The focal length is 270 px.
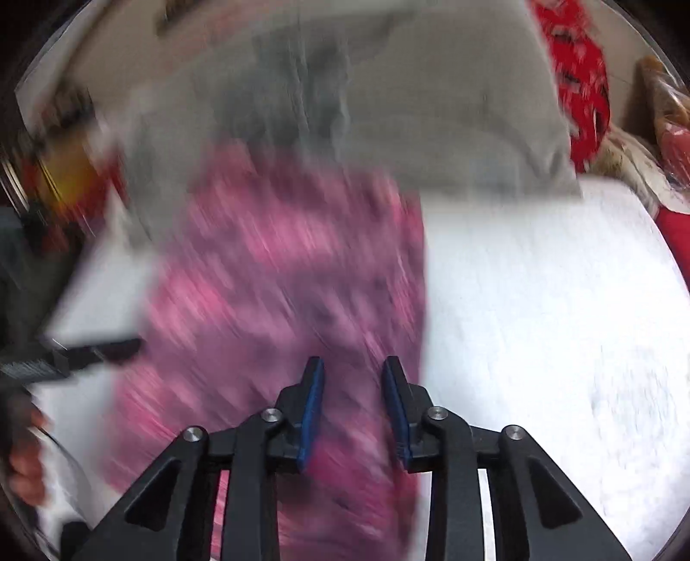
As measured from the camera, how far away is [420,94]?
161 mm

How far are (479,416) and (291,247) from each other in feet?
0.482

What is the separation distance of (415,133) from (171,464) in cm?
24.8

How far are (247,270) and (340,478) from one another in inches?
5.06

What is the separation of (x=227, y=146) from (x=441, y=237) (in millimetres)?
219

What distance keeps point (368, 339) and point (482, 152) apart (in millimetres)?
183

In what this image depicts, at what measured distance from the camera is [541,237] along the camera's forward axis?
16.6 cm

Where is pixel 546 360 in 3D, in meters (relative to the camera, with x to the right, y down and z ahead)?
(0.112, 0.038, 0.118)

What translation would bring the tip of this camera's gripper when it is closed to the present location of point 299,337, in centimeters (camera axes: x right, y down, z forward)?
(-2.8, -1.4, 0.7)

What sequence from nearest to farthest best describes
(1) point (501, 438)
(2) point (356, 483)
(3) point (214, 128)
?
(1) point (501, 438) < (2) point (356, 483) < (3) point (214, 128)

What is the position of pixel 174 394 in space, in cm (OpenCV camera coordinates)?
(-10.4, 5.9, 12.2)

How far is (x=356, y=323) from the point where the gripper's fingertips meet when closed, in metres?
0.024

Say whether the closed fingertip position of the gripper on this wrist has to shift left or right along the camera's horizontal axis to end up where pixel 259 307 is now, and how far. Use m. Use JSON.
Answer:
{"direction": "left", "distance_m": 0.053}

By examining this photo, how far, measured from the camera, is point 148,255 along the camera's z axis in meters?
0.281

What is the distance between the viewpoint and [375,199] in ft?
0.620

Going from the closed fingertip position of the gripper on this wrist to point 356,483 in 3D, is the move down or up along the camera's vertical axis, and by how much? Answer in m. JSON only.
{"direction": "down", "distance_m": 0.047}

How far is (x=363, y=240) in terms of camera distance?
0.169m

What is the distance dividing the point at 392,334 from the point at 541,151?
213 millimetres

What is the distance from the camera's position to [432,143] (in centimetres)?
18.7

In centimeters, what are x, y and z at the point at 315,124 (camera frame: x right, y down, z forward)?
(-3.0, -14.5, 19.3)

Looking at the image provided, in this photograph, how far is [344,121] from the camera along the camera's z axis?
0.616 feet

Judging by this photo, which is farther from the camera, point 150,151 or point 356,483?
point 150,151

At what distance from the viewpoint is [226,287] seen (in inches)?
5.97

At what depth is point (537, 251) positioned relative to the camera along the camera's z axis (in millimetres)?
160

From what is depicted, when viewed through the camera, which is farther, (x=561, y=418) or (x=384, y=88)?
(x=384, y=88)

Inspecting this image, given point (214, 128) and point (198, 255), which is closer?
point (198, 255)

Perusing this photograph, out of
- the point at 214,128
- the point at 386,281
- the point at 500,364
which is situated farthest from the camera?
the point at 214,128
